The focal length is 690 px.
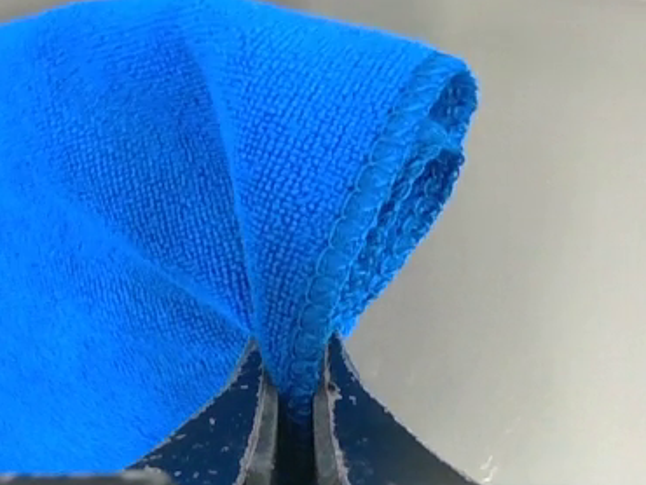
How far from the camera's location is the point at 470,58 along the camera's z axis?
0.20 m

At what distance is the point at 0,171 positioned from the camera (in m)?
0.16

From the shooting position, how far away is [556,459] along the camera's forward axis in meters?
0.24

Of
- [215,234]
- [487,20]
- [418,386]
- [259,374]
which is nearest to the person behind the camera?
[259,374]

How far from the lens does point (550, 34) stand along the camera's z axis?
206 millimetres

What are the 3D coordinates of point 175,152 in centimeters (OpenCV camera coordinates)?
(-3.1, -1.9, 14.3)

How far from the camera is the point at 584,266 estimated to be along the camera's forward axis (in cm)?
22.6

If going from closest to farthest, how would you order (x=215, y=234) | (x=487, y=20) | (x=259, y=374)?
(x=259, y=374), (x=215, y=234), (x=487, y=20)

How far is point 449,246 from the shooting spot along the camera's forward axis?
0.701ft

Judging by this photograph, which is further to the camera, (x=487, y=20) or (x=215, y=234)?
(x=487, y=20)

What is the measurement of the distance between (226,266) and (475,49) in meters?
0.11

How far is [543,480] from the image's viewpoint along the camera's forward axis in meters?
0.24

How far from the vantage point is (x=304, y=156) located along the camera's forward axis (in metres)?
0.12

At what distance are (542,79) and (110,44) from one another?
0.13m

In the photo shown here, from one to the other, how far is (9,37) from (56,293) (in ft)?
0.20

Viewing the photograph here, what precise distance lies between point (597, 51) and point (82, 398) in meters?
0.18

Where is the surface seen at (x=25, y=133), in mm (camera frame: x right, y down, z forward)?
(-67, -25, 154)

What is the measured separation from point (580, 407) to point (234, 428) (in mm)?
183

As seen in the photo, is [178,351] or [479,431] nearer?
[178,351]

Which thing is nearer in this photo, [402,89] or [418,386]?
[402,89]

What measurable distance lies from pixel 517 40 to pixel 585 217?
0.06m

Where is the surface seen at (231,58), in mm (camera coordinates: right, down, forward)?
(-18, -35, 131)

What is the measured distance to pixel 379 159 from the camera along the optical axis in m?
0.12
